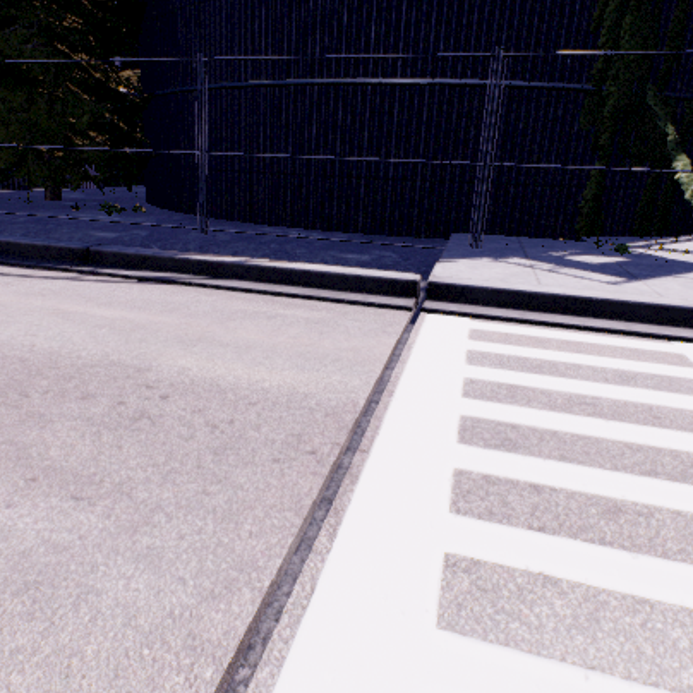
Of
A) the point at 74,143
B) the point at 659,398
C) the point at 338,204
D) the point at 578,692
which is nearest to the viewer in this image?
the point at 578,692

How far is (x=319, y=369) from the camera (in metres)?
4.27

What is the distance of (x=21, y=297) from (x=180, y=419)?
361 cm

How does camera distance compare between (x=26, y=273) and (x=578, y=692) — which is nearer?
(x=578, y=692)

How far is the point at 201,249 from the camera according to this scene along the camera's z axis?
8860 mm

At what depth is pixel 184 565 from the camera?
7.09 ft

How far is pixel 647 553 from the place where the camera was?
249 cm

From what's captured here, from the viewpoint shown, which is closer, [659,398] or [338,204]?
[659,398]

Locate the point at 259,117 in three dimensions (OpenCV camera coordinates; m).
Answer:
(-1.89, -4.94, 11.51)

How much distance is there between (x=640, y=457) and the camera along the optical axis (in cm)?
331

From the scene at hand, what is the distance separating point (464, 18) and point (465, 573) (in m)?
10.5

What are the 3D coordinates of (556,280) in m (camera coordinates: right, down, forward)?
(2.54, -0.82, 6.89)

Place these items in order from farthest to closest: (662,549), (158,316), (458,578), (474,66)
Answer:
1. (474,66)
2. (158,316)
3. (662,549)
4. (458,578)

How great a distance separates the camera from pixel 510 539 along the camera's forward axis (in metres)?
2.49

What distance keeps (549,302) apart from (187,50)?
10.7 m

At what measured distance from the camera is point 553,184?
36.3 ft

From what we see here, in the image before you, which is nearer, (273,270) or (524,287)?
(524,287)

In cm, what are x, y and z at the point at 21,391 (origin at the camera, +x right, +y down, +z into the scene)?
(-217, 30, 351)

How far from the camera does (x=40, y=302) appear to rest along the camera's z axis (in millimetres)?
5558

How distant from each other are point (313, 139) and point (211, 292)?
6.06m

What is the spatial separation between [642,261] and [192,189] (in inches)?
386

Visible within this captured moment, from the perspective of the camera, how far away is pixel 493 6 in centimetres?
993

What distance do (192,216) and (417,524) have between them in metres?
12.0
